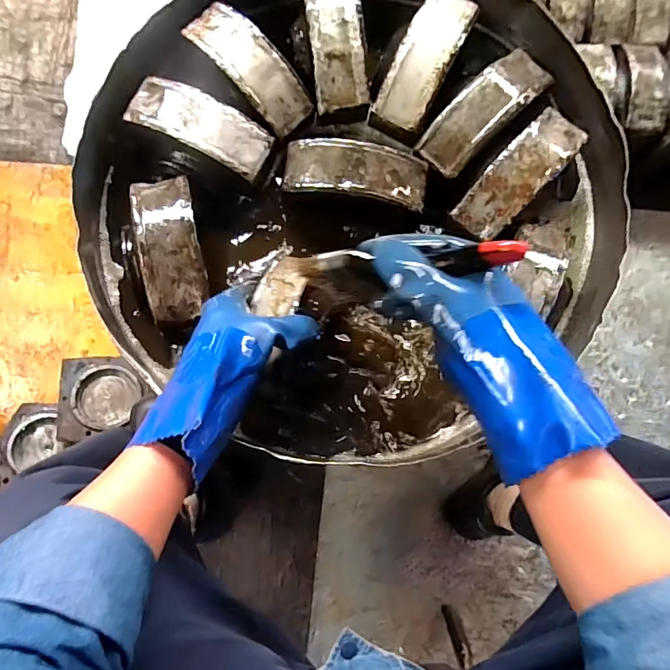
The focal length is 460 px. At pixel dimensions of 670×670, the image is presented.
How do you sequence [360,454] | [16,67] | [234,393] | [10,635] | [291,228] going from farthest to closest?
[16,67] > [291,228] > [360,454] > [234,393] > [10,635]

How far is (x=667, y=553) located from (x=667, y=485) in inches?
7.35

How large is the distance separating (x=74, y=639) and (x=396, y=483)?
62.3 centimetres

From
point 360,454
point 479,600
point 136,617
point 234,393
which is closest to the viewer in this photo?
point 136,617

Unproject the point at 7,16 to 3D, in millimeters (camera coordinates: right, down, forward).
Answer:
(-719, -687, 1038)

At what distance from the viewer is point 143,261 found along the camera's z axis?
0.47 metres

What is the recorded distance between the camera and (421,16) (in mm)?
555

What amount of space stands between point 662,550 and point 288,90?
1.770 feet

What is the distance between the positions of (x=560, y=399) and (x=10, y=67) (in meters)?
1.27

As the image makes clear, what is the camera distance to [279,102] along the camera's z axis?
54.3 cm

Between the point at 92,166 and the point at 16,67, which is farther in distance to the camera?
the point at 16,67

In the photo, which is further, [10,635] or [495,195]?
[495,195]

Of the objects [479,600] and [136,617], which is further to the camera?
[479,600]

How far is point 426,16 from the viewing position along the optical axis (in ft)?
1.82

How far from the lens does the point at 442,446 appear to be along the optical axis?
0.52 meters

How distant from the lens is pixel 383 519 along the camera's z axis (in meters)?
0.81

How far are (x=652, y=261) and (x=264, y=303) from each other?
0.79 metres

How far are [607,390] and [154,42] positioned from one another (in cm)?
88.4

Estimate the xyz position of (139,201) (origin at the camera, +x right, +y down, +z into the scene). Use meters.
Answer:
(-0.208, -0.138, 0.492)

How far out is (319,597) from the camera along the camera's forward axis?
77.1 centimetres

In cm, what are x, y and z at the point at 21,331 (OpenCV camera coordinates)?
(-62.2, -0.4, 88.8)

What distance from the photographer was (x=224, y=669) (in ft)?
1.19

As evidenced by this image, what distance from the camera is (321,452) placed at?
514mm
